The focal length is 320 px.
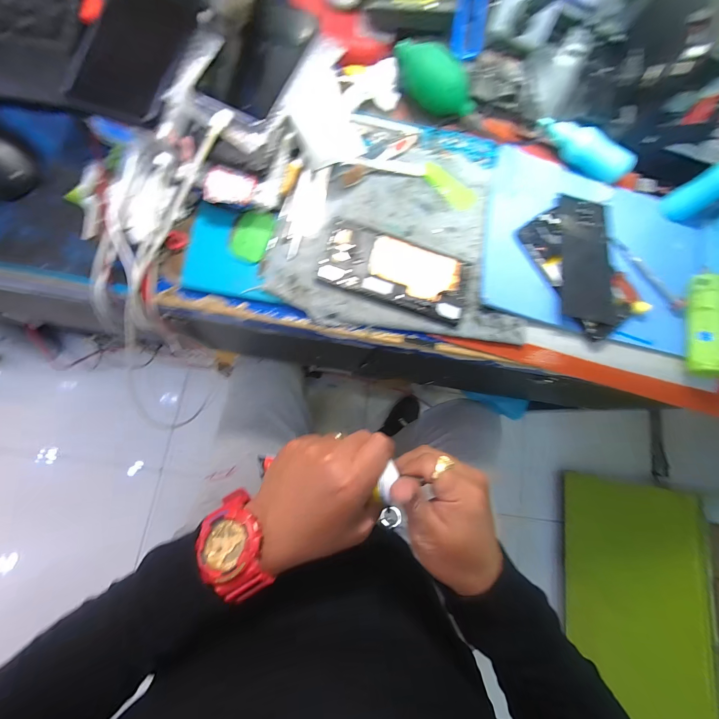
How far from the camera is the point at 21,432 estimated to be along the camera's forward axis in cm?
117.6

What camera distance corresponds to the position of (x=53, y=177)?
1.058 ft

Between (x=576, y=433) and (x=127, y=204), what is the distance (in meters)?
1.652

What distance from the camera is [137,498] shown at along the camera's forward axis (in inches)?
61.27

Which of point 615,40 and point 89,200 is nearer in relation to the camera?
point 89,200

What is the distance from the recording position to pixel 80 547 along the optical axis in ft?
4.750

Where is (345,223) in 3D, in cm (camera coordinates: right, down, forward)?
(-1.5, -14.9, 35.0)

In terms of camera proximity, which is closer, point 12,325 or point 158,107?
point 158,107

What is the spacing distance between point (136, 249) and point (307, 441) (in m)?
0.251

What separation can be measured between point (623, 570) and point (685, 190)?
1.265m

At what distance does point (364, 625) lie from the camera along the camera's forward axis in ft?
0.883

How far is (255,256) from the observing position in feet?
1.089

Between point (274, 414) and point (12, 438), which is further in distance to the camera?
point (12, 438)

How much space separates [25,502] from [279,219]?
1702mm

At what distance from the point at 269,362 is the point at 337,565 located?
342 millimetres

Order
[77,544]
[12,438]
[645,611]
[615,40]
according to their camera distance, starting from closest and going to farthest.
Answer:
[615,40], [645,611], [12,438], [77,544]

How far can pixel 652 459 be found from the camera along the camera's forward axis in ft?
4.125

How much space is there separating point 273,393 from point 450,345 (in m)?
0.315

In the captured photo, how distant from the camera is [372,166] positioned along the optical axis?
37.0cm

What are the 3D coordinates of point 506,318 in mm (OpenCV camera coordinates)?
(165, -46, 358)

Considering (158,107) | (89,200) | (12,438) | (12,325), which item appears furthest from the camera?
(12,438)

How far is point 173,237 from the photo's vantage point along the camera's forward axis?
1.063 feet

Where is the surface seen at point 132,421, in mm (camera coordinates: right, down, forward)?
(-1045, 287, 1469)
